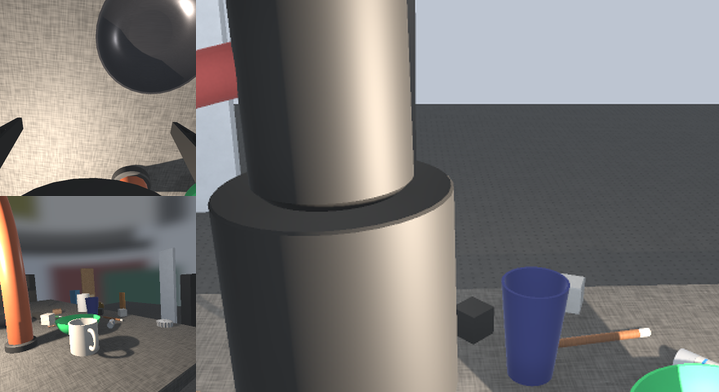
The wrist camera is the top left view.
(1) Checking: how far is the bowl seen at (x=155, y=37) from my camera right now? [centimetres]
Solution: About 32 centimetres from the camera.
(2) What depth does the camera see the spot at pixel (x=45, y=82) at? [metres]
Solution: I'd estimate 0.37 metres.
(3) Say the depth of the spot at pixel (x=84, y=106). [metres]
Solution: Roughly 0.38 metres.
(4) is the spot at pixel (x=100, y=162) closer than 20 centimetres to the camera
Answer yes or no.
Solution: No.
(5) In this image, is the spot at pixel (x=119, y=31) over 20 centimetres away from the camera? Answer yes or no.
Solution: Yes.
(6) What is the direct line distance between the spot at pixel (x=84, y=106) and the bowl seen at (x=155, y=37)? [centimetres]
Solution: approx 18 centimetres
